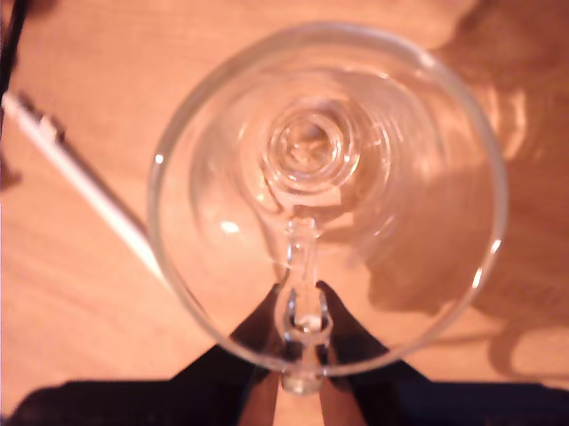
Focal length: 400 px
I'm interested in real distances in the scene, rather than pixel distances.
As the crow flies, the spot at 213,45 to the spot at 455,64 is 0.104 meters.
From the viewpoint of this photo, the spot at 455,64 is 0.166 meters away.
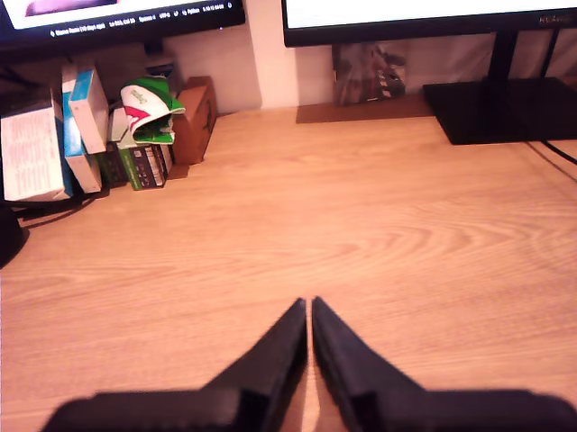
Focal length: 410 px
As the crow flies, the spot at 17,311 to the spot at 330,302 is 0.230 meters.
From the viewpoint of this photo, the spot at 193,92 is 0.510 meters away.
